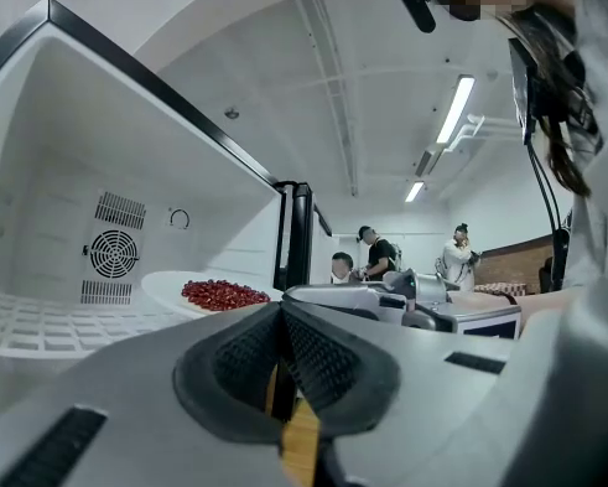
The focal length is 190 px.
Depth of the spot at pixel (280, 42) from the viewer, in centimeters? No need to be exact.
143 centimeters, roughly.
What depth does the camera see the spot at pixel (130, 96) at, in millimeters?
About 83 millimeters from the camera.
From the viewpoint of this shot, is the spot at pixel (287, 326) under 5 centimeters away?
No
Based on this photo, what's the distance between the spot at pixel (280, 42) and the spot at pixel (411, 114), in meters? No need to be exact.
Straight line: 2.29 meters.
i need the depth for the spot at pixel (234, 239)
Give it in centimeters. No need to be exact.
Around 34 centimeters.
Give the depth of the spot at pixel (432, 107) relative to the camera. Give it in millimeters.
About 2233 millimeters from the camera.
